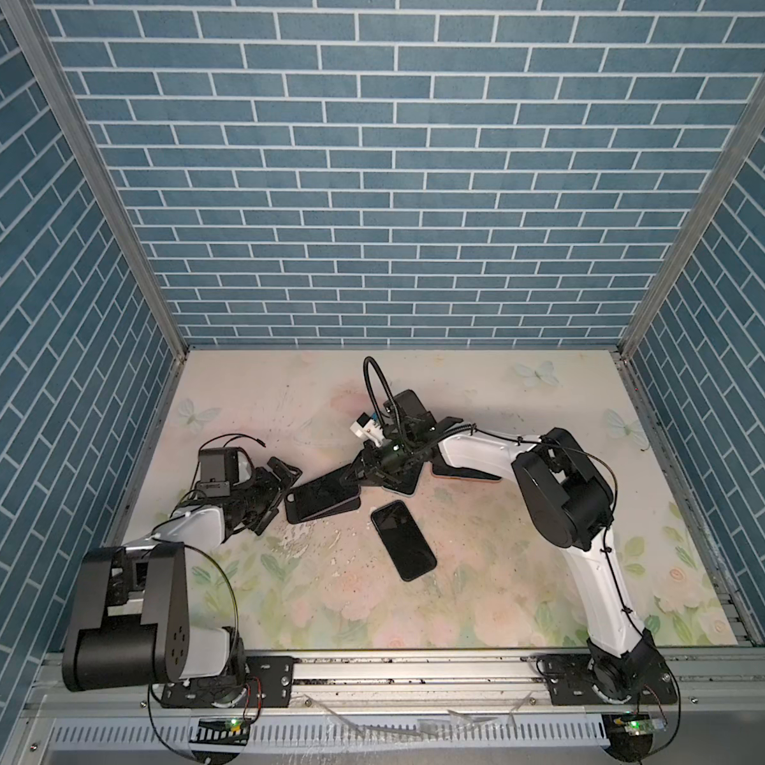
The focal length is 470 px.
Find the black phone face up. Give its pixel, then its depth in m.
(406, 547), 0.892 m
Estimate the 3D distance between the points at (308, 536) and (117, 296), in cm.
64.4
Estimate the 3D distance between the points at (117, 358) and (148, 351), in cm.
14.2
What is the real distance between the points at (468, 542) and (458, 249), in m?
0.625
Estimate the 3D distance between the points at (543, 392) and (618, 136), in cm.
56.0
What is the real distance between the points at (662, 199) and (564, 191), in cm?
20.5
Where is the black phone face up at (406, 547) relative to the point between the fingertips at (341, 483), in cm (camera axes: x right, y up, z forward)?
12.6, -11.5, -2.9
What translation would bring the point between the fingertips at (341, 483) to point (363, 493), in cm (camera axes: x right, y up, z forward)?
4.0, -3.1, 5.1
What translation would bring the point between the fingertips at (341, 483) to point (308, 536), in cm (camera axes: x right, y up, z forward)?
-6.3, -10.2, -0.7
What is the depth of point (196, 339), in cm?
125.6
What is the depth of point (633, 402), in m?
1.145
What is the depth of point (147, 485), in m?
0.990
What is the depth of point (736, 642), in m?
0.802
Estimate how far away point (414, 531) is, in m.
0.914
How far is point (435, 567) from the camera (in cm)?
87.2
